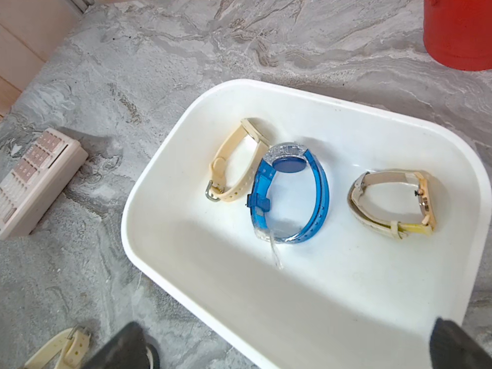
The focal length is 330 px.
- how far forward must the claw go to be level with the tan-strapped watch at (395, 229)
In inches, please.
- 5.0 in
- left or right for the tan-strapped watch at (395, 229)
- right
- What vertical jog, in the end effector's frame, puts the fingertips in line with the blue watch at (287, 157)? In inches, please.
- 1.6 in down
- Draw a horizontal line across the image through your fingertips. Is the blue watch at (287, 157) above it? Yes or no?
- yes
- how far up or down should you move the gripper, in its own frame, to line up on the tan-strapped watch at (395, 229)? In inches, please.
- 2.5 in down
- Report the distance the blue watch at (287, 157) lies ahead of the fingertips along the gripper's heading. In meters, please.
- 0.187 m
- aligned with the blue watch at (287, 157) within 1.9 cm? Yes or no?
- no
